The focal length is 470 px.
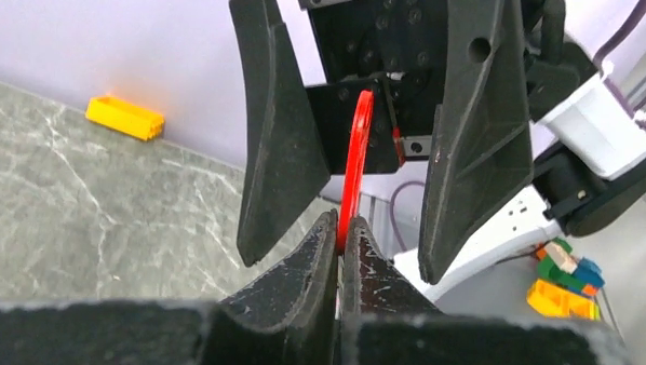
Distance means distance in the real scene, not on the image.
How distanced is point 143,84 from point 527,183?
2.360 feet

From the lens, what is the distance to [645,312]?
1.21 meters

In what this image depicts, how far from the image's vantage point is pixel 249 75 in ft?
0.69

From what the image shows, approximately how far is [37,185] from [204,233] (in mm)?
230

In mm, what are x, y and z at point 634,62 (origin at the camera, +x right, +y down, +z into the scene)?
(477, -184, 665)

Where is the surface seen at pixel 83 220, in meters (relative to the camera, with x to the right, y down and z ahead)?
(-0.319, 0.051, 0.654)

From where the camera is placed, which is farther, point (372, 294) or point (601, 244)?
point (601, 244)

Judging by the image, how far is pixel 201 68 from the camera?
29.36 inches

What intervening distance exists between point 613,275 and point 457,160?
1.22 meters

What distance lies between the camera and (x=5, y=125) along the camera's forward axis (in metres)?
0.72

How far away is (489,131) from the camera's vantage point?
6.96 inches

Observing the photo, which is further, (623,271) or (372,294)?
(623,271)

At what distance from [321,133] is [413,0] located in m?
0.08

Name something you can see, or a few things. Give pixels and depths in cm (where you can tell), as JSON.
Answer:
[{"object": "tag", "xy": [355, 161]}, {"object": "yellow-orange box", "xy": [126, 118], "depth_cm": 76.7}]

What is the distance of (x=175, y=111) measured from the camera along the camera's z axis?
0.81m

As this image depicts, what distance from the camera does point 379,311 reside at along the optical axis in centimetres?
7.6

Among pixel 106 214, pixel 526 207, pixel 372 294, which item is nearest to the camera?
pixel 372 294

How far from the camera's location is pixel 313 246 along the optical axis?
4.44 inches
